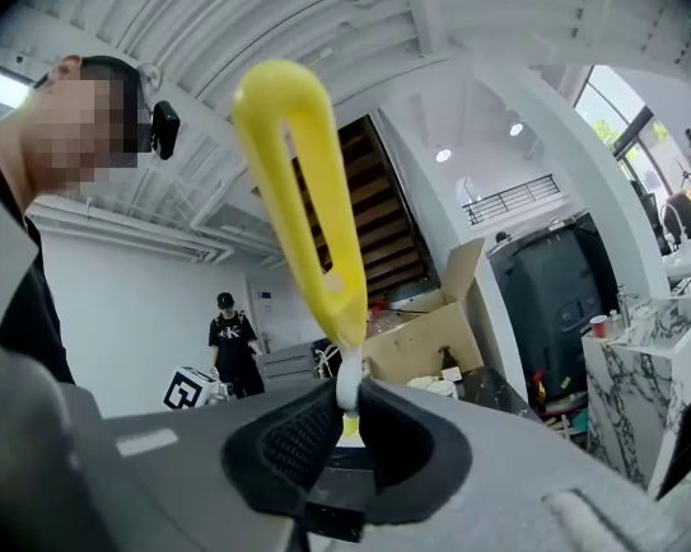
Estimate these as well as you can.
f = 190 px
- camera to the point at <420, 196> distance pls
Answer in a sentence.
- The camera sees the point at <420, 196> at a depth of 4.8 ft.
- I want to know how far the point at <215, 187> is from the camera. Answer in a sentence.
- The z-distance from the camera to the point at <215, 187> is 5.2 ft.
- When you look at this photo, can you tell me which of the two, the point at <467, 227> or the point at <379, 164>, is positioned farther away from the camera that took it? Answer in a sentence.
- In this photo, of the point at <467, 227> and the point at <379, 164>, the more distant one is the point at <379, 164>.
